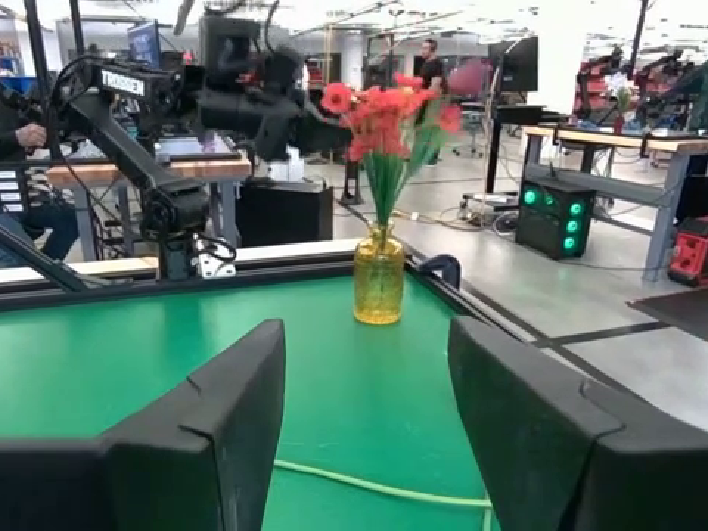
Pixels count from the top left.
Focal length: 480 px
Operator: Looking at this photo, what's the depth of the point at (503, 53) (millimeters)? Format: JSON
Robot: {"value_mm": 3746}
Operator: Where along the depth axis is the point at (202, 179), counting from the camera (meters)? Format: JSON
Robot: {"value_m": 1.92}
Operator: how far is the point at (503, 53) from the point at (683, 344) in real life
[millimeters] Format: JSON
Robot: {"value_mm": 2464}
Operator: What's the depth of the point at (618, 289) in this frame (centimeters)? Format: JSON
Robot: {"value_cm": 294}
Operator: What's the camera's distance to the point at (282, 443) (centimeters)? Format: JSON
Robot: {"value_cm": 41}
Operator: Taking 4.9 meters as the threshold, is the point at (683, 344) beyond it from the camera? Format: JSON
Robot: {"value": false}
